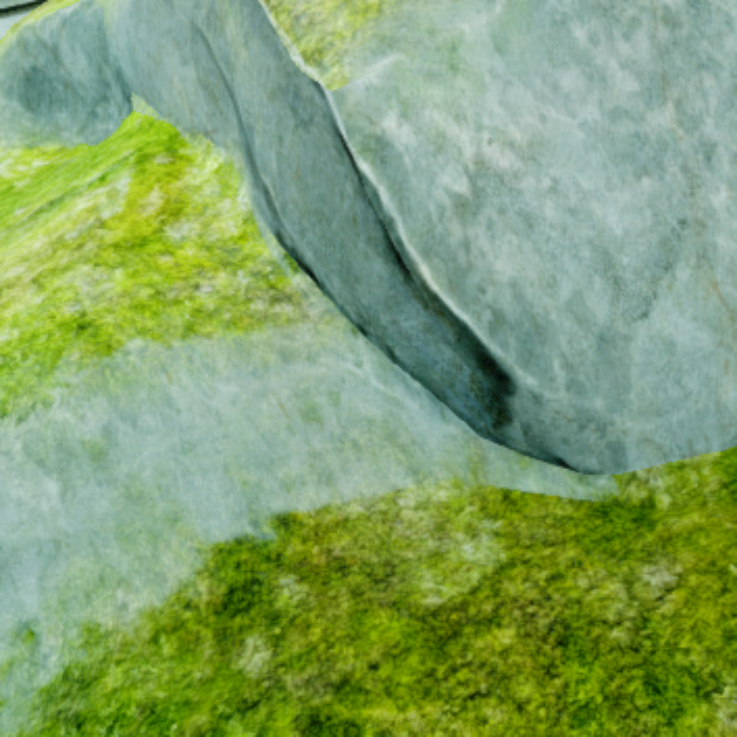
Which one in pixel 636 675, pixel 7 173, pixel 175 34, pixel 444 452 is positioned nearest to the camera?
pixel 636 675

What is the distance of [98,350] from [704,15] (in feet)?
6.29

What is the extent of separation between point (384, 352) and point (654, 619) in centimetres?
100

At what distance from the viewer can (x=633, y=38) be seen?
178 centimetres

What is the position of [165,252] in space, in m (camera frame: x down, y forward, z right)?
(-0.43, 2.36, -0.75)

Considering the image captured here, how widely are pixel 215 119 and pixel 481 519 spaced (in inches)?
78.4

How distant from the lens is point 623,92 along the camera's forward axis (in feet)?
5.83

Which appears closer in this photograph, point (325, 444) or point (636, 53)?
point (636, 53)

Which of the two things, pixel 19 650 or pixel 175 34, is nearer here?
pixel 19 650

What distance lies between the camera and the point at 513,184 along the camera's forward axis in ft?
5.79

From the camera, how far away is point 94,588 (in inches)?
70.2

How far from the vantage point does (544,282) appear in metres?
1.78

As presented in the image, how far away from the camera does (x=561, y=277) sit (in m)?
1.78

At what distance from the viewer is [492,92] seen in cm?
176

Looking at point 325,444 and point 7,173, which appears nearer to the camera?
point 325,444

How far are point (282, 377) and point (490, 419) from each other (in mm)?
631

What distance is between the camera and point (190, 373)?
6.51ft

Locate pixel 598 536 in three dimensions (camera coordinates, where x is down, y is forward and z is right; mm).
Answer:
(425, 1805, 581)

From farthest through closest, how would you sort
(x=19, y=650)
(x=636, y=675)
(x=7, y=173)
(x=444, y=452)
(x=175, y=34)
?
(x=7, y=173), (x=175, y=34), (x=444, y=452), (x=19, y=650), (x=636, y=675)

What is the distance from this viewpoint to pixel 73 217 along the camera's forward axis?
267 cm

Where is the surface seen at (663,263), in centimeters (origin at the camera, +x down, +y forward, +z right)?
(-28, 179, 75)

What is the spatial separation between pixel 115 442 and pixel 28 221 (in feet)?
5.40

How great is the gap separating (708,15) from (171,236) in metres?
1.82
